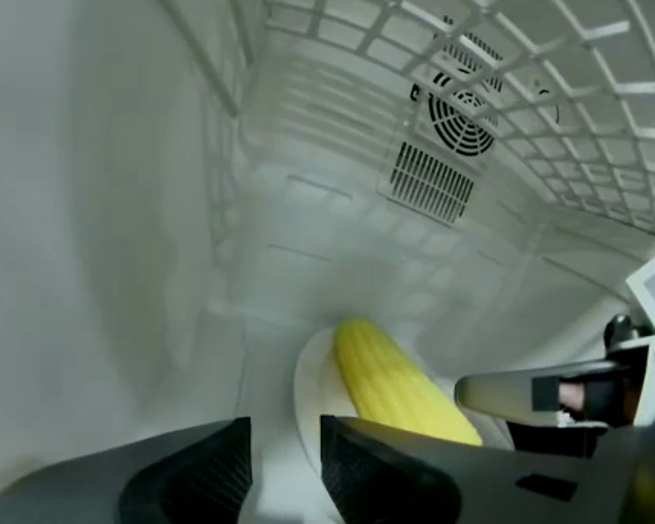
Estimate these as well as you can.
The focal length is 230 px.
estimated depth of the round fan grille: 19.3 cm
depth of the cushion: not in frame
